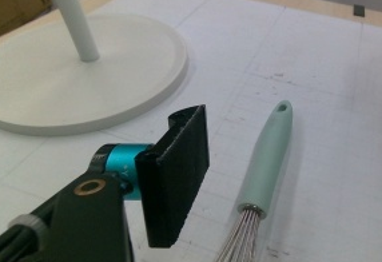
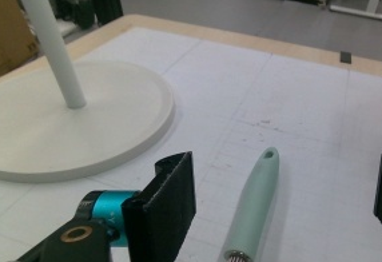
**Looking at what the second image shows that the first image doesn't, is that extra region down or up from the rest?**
up

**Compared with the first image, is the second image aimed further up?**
yes

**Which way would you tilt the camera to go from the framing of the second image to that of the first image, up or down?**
down

